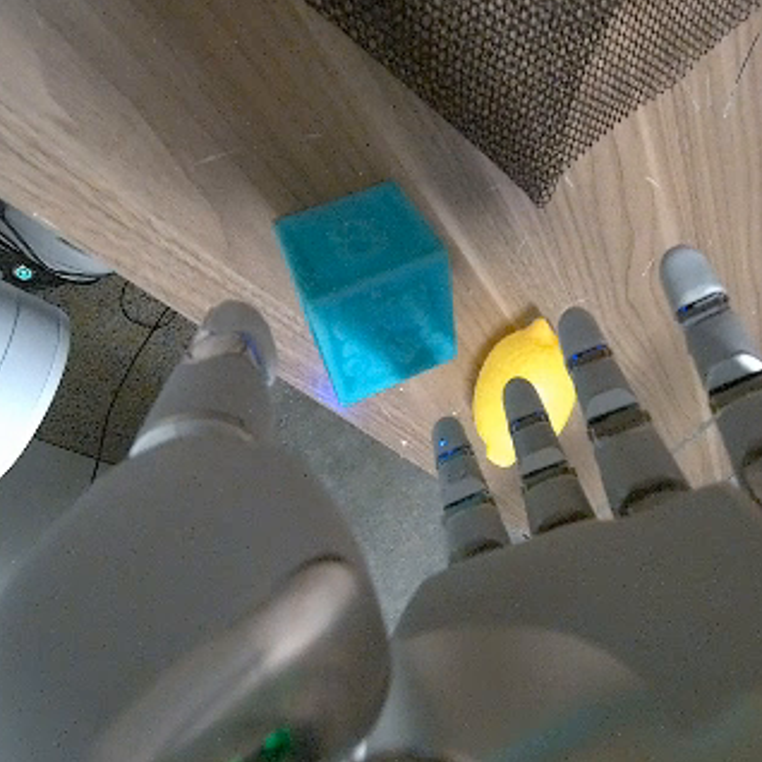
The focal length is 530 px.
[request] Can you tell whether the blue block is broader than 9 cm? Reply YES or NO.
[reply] NO.
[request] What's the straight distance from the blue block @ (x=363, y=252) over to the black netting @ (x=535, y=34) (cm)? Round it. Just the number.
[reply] 11
